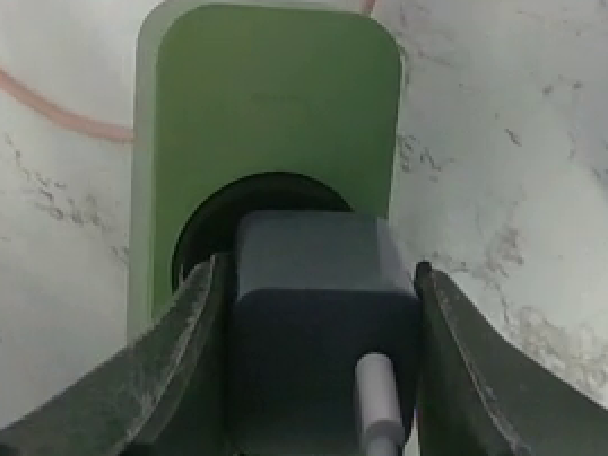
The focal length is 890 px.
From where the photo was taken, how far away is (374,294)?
13.2 cm

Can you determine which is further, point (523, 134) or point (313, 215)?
point (523, 134)

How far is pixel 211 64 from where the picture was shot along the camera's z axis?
0.505 ft

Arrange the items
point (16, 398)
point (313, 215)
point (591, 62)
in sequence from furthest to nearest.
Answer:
point (16, 398) > point (591, 62) > point (313, 215)

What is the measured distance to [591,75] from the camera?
18.7 centimetres

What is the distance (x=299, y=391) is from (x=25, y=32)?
0.483ft

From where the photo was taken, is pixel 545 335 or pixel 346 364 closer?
pixel 346 364

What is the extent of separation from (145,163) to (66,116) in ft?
0.265

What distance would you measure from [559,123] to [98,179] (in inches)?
4.69

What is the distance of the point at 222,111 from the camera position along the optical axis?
15.6 centimetres

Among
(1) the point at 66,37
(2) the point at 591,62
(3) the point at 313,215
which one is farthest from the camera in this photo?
(1) the point at 66,37

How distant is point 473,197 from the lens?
20.1cm

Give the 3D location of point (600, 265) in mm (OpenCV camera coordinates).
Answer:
(65, 8, 193)

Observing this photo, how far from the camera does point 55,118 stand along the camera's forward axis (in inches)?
9.34

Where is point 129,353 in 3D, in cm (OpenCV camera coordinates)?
(-2.0, 1.5, 10.6)

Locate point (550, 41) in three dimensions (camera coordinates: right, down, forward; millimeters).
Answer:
(54, -41, 189)

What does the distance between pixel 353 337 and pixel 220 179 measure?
4.2 centimetres

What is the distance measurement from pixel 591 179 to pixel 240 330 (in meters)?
0.096

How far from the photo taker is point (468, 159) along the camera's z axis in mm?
200

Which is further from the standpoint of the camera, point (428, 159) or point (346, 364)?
point (428, 159)

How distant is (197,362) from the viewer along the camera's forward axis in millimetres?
106

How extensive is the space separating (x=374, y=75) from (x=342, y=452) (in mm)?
66

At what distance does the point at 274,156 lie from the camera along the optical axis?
16.0cm
